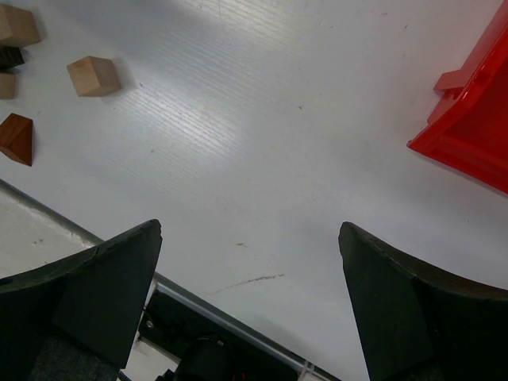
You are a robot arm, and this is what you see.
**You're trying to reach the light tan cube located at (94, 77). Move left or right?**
left

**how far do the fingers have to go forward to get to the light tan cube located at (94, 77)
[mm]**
186

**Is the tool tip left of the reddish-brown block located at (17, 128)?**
No

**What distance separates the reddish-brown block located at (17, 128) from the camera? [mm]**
351

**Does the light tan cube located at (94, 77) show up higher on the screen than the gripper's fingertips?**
Yes

